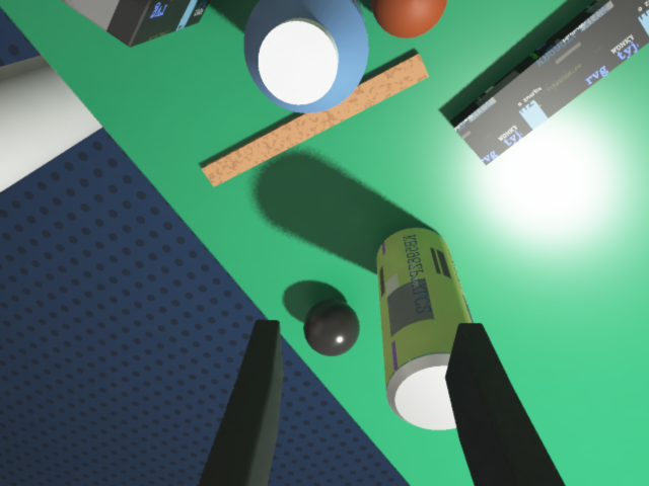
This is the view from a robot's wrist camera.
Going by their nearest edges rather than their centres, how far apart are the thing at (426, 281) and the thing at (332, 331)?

3.0 centimeters

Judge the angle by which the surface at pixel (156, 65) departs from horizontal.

0°

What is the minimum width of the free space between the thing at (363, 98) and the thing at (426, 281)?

8.8 centimeters

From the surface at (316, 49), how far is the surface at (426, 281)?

15.0 centimeters

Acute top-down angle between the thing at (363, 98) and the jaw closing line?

29°

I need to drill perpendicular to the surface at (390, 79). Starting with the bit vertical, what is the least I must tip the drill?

0°

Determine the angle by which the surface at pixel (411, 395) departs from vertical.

90°

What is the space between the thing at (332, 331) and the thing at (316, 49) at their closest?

15.6 centimeters

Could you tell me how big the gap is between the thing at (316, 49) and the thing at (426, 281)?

11.3 centimeters

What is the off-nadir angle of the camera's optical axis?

30°

